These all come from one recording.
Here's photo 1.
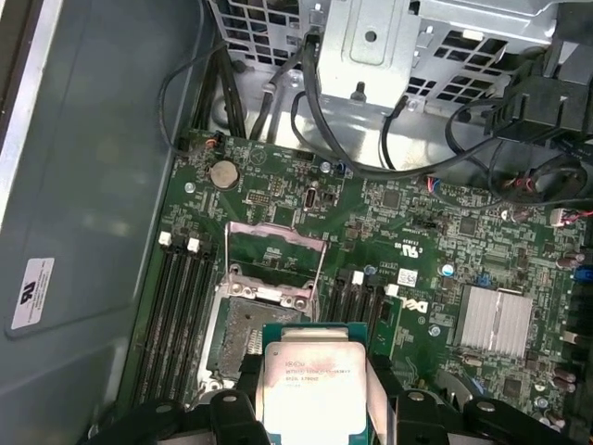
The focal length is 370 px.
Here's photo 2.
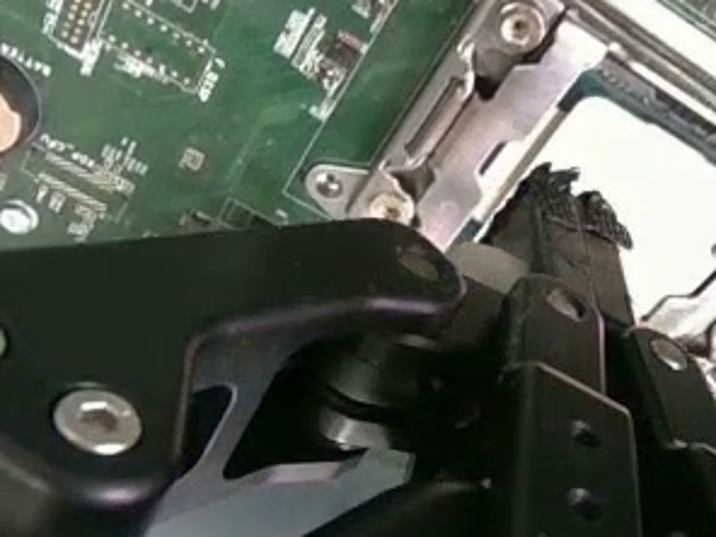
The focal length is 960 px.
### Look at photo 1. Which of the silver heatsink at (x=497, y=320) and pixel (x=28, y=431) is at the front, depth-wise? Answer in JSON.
{"answer": "pixel (x=28, y=431)"}

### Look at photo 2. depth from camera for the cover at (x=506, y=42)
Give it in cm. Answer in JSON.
{"answer_cm": 16.2}

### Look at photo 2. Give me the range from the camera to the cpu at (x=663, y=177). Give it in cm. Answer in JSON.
{"answer_cm": 16.9}

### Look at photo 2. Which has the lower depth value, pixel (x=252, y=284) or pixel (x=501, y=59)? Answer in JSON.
{"answer": "pixel (x=252, y=284)"}

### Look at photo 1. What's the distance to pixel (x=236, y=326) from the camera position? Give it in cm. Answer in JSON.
{"answer_cm": 26.0}

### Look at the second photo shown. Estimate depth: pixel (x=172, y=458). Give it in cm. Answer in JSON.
{"answer_cm": 7.3}

